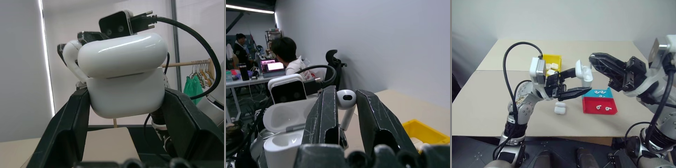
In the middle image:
The vector from the earbuds seen at (345, 101) to the point at (410, 124) has a length of 0.414 m.
The distance from the camera to the point at (410, 124) is 0.425 m.
The actual distance between the point at (277, 115) and the point at (420, 124) is close to 0.448 m.
As for the earbuds seen at (345, 101) and the point at (420, 124), the farther away is the point at (420, 124).
The point at (343, 124) sits 0.122 m from the camera.
